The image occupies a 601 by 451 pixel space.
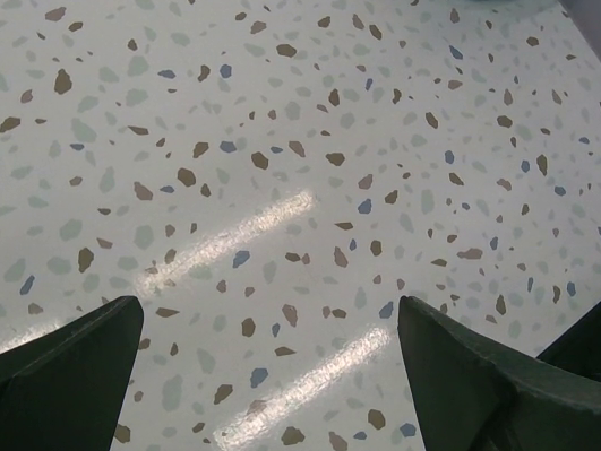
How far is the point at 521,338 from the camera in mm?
448

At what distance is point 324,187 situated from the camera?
0.432 meters

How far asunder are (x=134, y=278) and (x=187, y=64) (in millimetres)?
211

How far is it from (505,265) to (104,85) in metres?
0.435

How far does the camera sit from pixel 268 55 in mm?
453

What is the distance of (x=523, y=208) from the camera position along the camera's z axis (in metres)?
0.492

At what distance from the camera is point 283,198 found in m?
0.417

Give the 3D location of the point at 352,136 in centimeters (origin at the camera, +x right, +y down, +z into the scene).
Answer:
(5.3, -9.2, 45.5)

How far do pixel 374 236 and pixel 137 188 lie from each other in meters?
0.224

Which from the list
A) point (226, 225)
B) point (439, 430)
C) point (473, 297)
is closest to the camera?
point (439, 430)

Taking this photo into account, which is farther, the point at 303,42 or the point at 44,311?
the point at 303,42

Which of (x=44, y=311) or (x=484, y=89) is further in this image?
(x=484, y=89)

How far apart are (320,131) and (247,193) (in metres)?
0.103

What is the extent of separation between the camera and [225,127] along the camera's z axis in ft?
1.377

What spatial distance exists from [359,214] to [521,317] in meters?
0.201

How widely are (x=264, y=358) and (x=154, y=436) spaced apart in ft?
0.341

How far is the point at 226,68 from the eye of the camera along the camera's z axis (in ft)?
1.432

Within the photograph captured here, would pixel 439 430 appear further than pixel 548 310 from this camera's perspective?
No

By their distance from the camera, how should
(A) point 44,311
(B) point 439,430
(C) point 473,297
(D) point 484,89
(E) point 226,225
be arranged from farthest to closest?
(D) point 484,89
(C) point 473,297
(E) point 226,225
(A) point 44,311
(B) point 439,430

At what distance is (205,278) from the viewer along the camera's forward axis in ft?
1.241

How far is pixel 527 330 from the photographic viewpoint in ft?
1.485

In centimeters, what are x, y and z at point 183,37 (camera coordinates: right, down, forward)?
(-11.5, -18.5, 43.2)

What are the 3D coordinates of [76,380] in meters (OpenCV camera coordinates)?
(-0.052, 0.036, 0.100)
